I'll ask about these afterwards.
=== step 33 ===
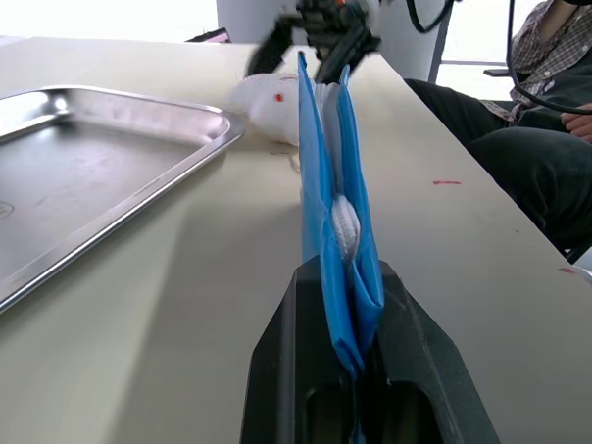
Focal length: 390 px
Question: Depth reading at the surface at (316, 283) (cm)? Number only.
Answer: 7.3

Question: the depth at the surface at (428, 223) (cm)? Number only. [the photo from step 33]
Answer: 23.2

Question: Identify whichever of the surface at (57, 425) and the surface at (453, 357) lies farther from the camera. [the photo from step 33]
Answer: surface at (57, 425)

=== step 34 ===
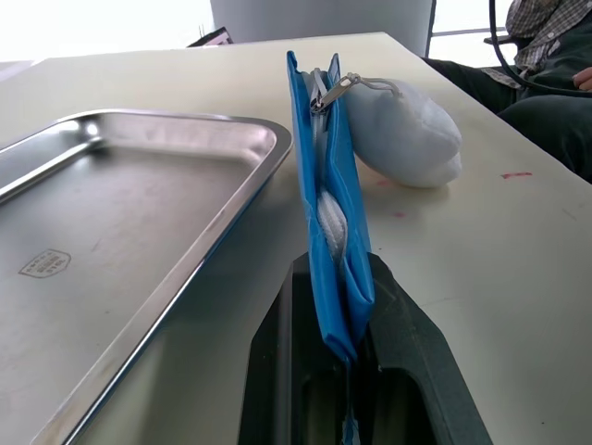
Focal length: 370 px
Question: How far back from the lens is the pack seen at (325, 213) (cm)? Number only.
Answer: 8.3

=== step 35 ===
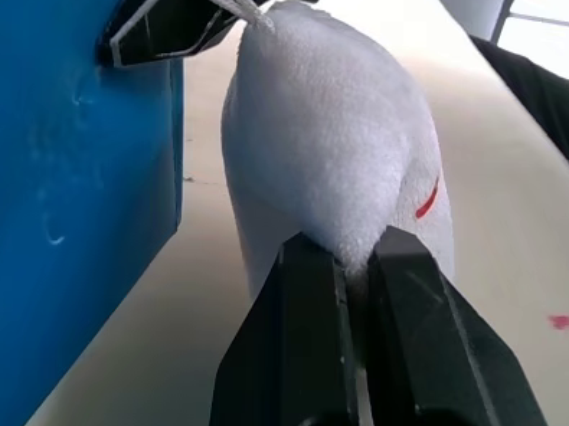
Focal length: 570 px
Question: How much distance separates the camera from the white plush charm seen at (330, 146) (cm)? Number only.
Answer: 8.1

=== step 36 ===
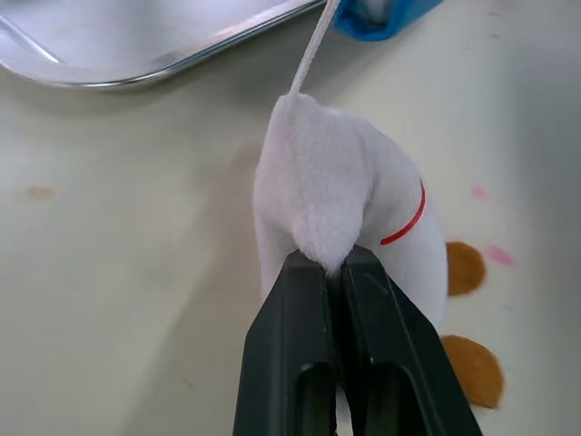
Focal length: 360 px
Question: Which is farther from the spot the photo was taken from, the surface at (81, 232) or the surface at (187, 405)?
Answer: surface at (81, 232)

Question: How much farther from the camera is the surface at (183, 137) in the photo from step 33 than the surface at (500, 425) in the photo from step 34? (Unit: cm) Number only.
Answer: 19.6

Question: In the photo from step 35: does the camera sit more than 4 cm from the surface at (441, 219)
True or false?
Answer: True

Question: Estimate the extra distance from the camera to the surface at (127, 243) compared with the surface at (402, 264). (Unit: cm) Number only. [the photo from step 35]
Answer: 3.9

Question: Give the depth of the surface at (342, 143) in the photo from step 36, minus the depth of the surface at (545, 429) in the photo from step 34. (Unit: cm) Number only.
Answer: -2.9

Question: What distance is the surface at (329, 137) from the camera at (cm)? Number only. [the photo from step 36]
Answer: 8.6

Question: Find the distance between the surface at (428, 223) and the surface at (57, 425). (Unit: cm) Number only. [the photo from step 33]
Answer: 20.3

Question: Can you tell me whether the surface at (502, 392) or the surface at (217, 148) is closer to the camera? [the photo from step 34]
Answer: surface at (502, 392)

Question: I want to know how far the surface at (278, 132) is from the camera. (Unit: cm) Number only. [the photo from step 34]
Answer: 25.4

